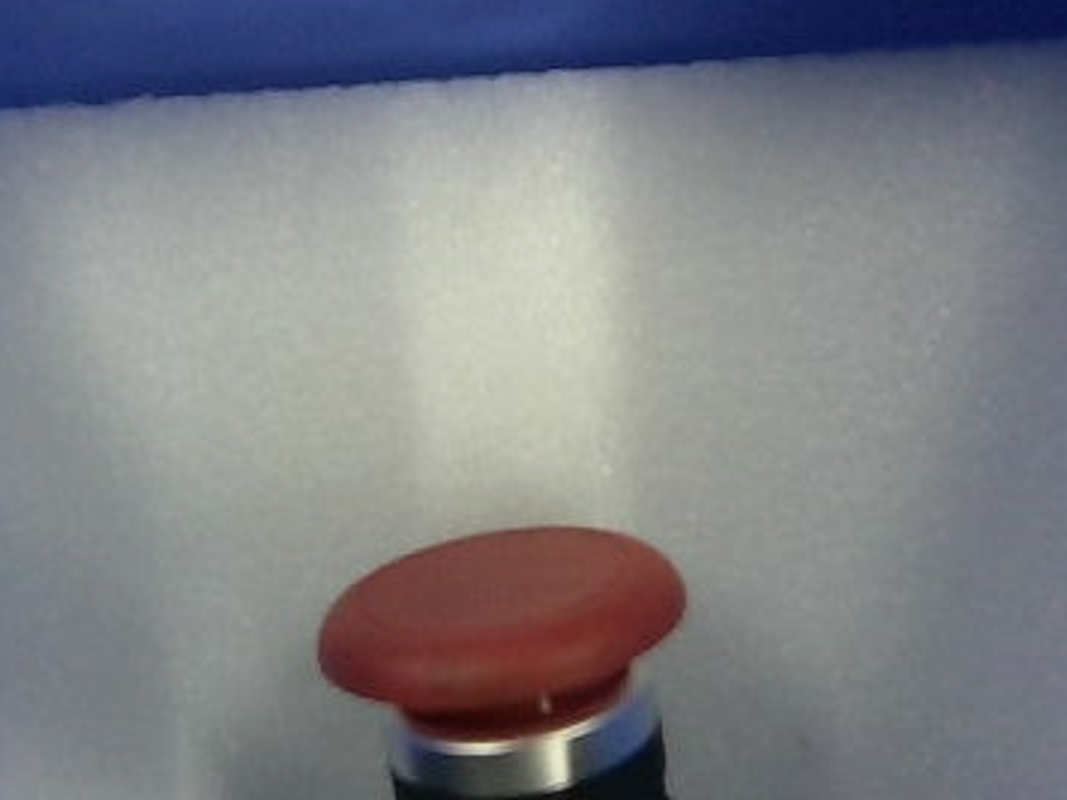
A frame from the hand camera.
<question>What gripper opening do I need for the red-capped button located at 505,627?</question>
<answer>Probably around 1.5 in.</answer>
